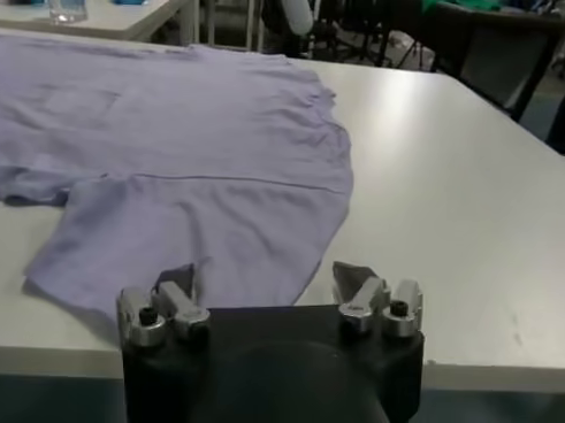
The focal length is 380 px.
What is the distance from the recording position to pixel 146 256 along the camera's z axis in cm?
24.4

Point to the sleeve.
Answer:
(191,235)

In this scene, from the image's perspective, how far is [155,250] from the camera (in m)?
0.250

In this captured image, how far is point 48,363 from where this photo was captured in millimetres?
187

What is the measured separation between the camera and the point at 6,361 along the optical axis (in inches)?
7.29

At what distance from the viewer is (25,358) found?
185 millimetres
